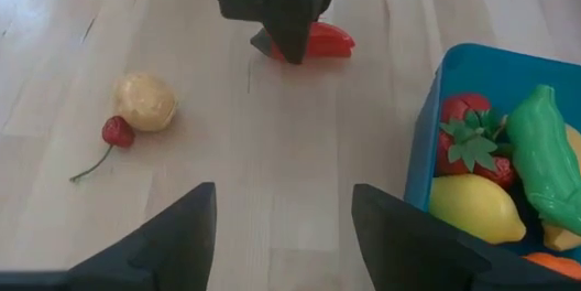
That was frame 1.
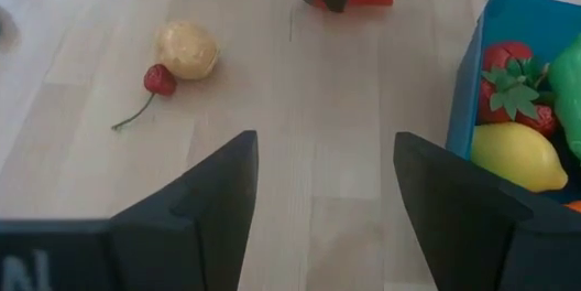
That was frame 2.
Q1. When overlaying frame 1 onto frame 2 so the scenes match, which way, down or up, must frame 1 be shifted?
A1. Up

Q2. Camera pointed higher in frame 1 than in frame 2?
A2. Yes

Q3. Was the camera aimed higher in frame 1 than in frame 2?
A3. Yes

